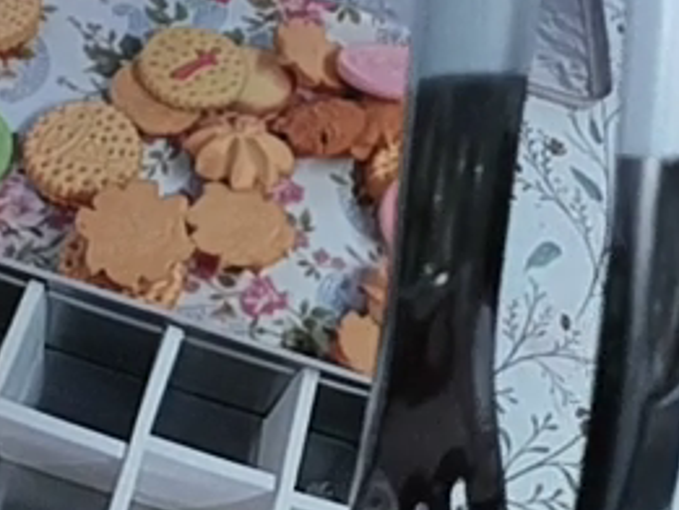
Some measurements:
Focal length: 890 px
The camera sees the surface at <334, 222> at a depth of 0.374 meters.
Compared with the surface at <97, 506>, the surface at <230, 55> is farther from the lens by 0.103 meters.
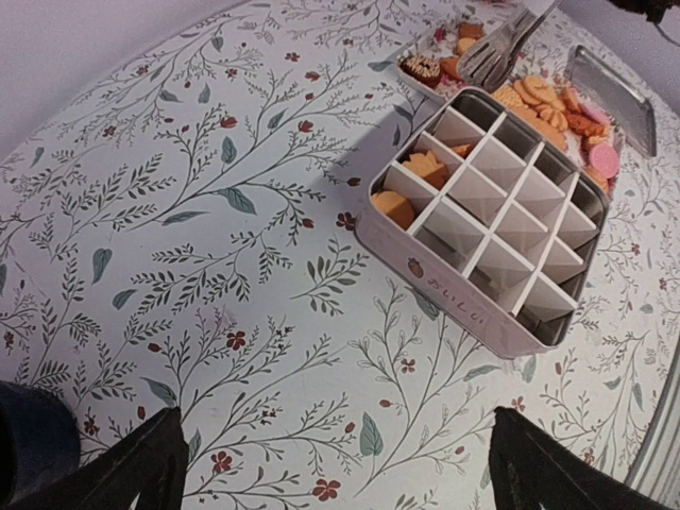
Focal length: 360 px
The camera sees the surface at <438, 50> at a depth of 0.397 meters.
